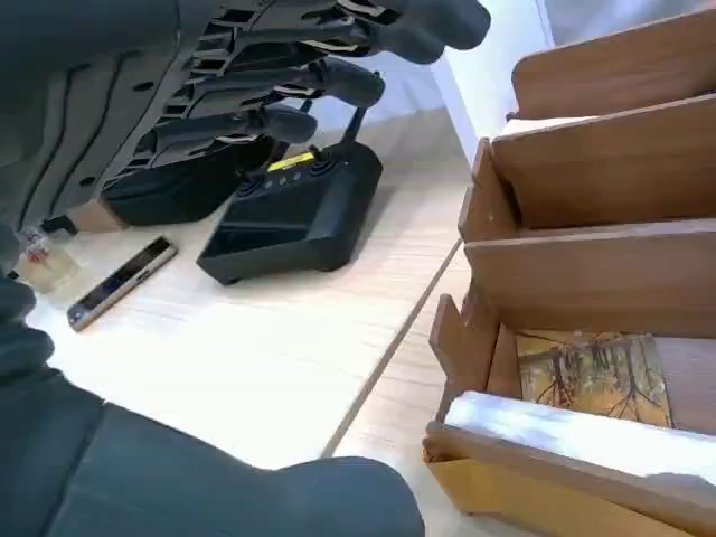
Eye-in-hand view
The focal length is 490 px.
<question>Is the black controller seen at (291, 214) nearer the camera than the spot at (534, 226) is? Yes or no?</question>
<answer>no</answer>
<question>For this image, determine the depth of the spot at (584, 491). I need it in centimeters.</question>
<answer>14.5</answer>
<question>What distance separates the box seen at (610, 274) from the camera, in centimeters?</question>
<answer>17.0</answer>
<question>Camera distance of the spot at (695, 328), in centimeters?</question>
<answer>16.9</answer>
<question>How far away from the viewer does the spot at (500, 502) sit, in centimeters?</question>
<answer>18.2</answer>
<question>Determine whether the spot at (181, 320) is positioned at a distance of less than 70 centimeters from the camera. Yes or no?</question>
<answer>yes</answer>
